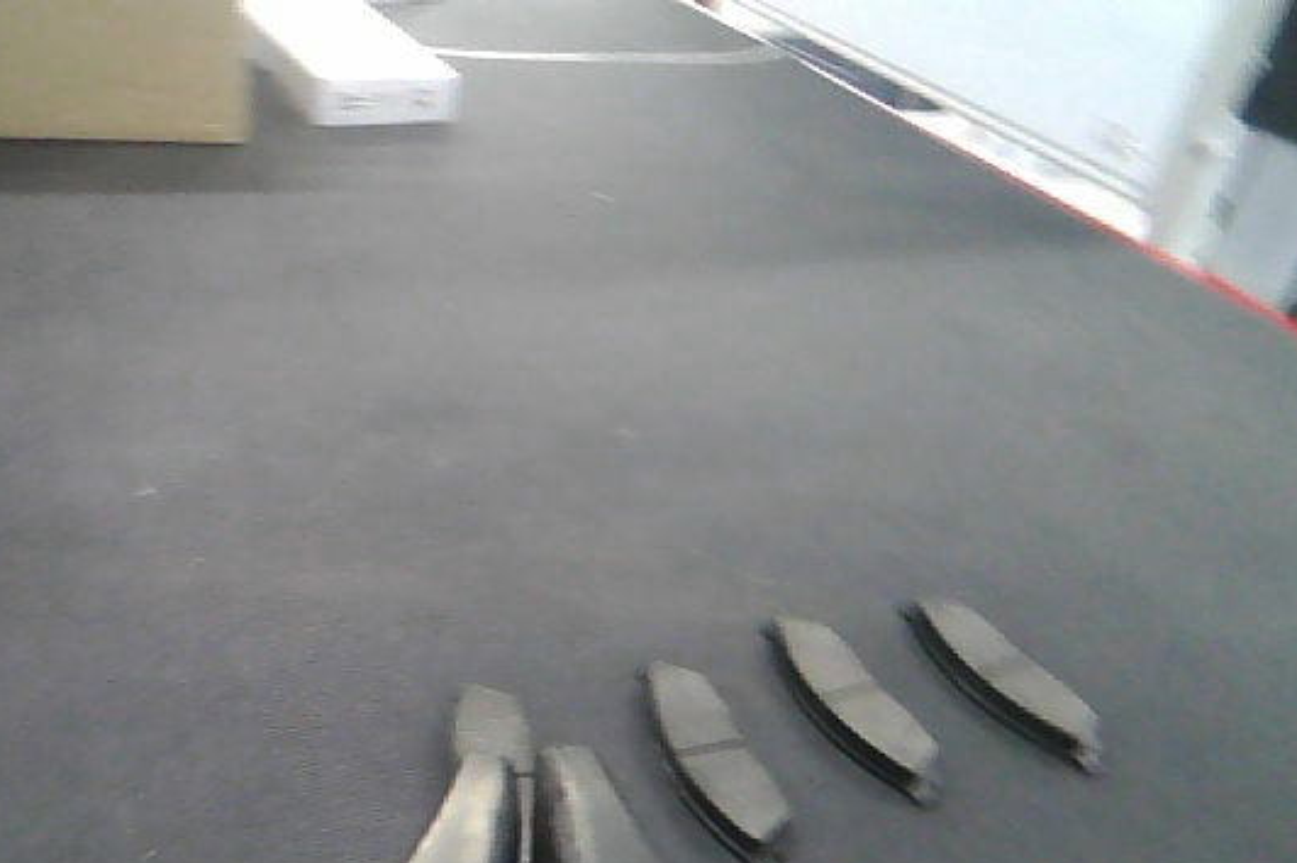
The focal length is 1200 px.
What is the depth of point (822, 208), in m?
1.115
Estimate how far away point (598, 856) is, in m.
0.100
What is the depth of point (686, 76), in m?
1.463
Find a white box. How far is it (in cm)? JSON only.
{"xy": [352, 71], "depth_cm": 115.4}
